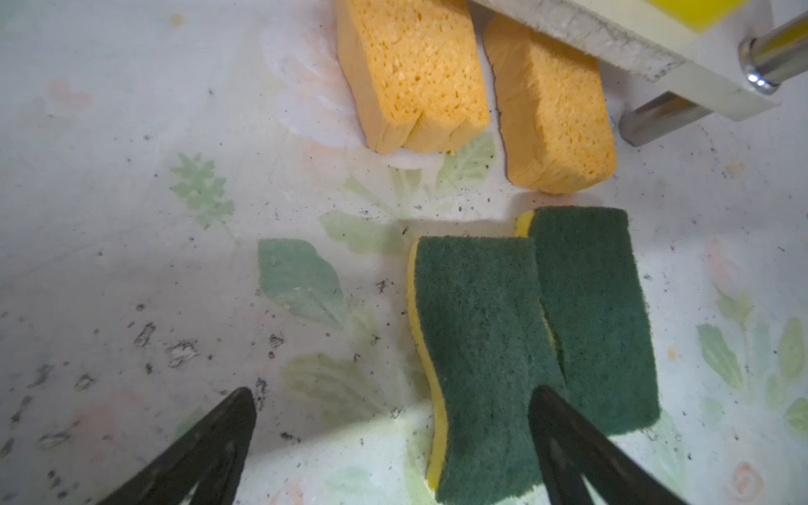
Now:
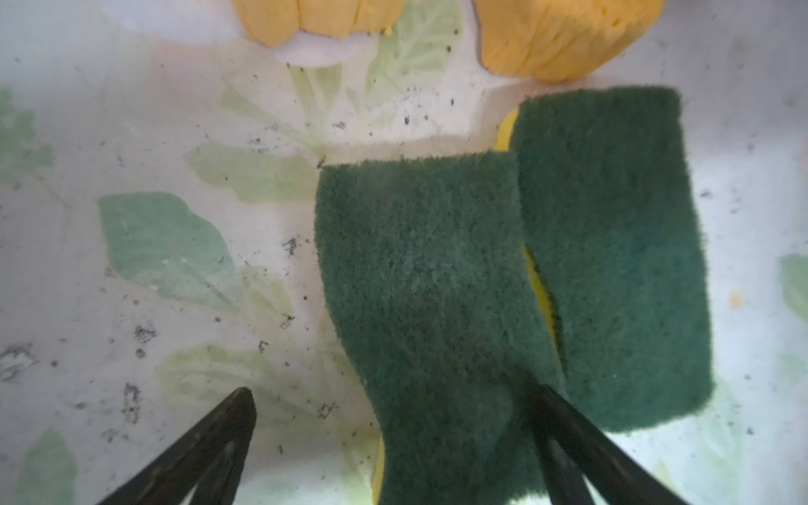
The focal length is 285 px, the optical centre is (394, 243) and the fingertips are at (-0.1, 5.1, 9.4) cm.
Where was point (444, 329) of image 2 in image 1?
[492, 349]
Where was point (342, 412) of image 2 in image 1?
[407, 414]
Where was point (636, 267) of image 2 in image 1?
[607, 319]
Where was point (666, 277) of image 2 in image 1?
[626, 328]
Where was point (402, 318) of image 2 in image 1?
[467, 339]
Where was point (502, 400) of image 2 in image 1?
[527, 405]
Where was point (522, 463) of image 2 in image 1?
[539, 455]
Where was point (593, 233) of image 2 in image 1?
[581, 295]
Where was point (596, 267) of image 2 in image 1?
[584, 318]
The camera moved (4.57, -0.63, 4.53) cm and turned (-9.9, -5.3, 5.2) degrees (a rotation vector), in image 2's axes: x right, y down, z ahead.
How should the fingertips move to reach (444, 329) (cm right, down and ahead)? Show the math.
Match in image 1: (492, 349)
Lens distortion: small
With the camera's turn undone = (492, 349) rotated by (9.9, 5.3, -5.2) degrees = (524, 288)
Parallax in x = 524 - 444 = 80 px
Pixels from centre = 524 - 394 = 130 px
Depth = (focal length * move right - pixels from centre * move ahead) / parallax = (285 * 4.57 - 130 * 4.53) / 80 = (1302.45 - 588.9) / 80 = 713.55 / 80 = 8.9 cm
Right of the camera ~ 1.6 cm
Down from the camera ~ 2.5 cm
From the fingertips = (right, down, depth) - fingertips = (1.6, 2.5, 8.9) - (-0.1, 5.1, 9.4) = (1.7, -2.6, -0.5) cm
Between the fingers? no
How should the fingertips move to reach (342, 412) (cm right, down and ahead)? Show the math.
Match in image 1: (407, 414)
Lens distortion: small
With the camera's turn undone = (407, 414) rotated by (9.9, 5.3, -5.2) degrees = (444, 351)
Parallax in x = 444 - 342 = 102 px
Pixels from centre = 444 - 394 = 50 px
Depth = (focal length * move right - pixels from centre * move ahead) / parallax = (285 * 4.57 - 50 * 4.53) / 102 = (1302.45 - 226.5) / 102 = 1075.95 / 102 = 10.5 cm
Right of the camera ~ -1.9 cm
Down from the camera ~ 5.8 cm
From the fingertips = (right, down, depth) - fingertips = (-1.9, 5.8, 10.5) - (-0.1, 5.1, 9.4) = (-1.8, 0.7, 1.1) cm
Between the fingers? maybe
